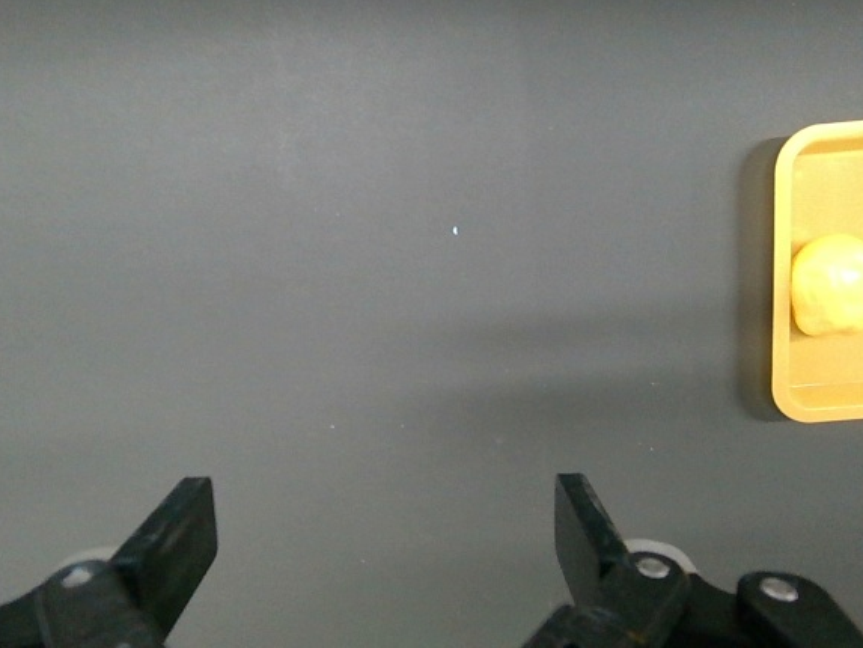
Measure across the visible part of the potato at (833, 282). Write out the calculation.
Physical size: about 8.6 cm
Edge pixels: (833, 234), (833, 333)
Apparent size = 333 - 234 = 99 px
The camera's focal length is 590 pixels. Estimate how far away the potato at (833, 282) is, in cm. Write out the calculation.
Distance = focal length * physical size / apparent size = 590 * 8.6 / 99 = 51.3 cm
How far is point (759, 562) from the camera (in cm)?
57.9
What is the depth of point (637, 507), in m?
0.571
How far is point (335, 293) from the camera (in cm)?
53.8
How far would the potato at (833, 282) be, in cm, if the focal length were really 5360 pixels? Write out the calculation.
Distance = focal length * physical size / apparent size = 5360 * 8.6 / 99 = 465.6 cm
